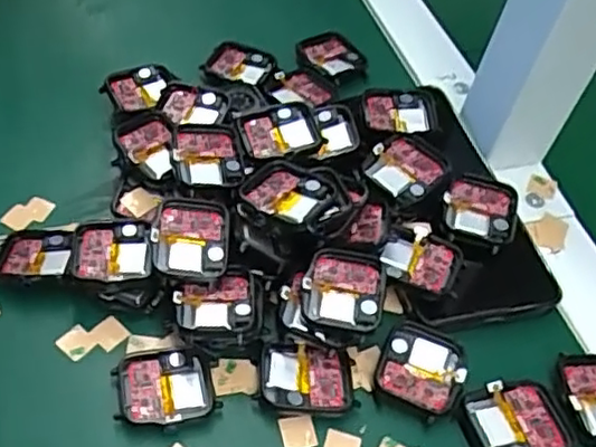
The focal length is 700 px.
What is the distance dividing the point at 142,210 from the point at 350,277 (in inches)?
4.51

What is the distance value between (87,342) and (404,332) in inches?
6.15

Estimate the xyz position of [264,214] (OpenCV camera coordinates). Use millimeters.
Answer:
(-17, -5, 345)

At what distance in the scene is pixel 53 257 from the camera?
0.355 meters

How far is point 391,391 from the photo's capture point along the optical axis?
33.6 cm

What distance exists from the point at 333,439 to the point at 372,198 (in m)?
0.130

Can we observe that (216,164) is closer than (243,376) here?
No

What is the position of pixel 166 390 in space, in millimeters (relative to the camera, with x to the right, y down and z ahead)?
(-61, 78, 319)

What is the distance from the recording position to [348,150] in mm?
414

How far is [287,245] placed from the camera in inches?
14.26

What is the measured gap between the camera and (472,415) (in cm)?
33.3

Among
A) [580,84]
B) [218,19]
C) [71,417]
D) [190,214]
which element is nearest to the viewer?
[71,417]

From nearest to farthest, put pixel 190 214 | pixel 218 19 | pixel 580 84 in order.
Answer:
pixel 190 214 < pixel 580 84 < pixel 218 19

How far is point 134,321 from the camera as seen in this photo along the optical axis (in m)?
0.345

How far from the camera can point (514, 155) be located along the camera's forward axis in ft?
1.426

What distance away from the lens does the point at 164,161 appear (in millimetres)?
381

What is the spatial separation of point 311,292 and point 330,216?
0.040 m

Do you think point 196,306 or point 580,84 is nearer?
point 196,306

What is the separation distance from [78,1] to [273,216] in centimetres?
28.4

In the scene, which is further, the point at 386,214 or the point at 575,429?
the point at 386,214

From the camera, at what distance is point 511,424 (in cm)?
33.3

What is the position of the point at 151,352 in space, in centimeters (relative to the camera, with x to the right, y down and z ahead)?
(-7.0, 6.2, 32.8)

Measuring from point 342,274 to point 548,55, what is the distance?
0.152 meters
